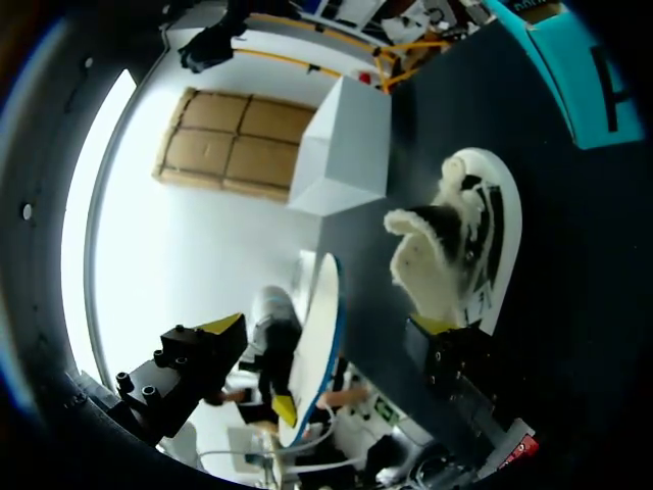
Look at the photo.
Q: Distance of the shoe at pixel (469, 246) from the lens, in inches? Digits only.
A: 6.1
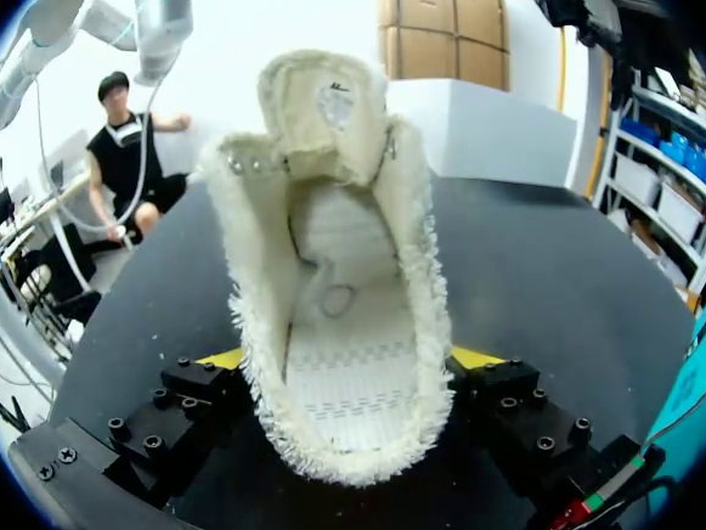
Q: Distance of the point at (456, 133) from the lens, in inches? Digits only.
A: 11.5
